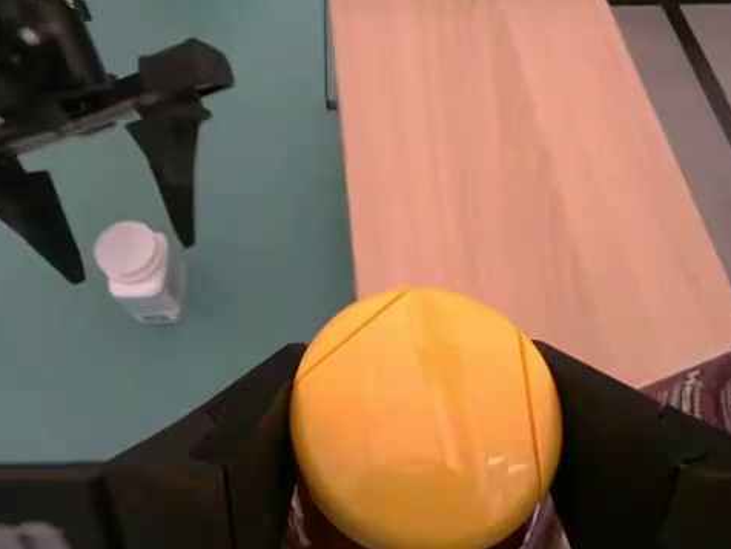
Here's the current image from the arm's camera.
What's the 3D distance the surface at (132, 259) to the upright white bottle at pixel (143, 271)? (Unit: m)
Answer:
0.011
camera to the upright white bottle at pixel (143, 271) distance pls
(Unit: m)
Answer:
0.320
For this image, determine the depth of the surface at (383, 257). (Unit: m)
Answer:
0.259
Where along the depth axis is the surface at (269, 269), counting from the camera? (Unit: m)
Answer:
0.413
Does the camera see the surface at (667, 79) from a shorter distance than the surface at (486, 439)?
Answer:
No
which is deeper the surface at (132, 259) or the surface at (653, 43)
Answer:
surface at (653, 43)
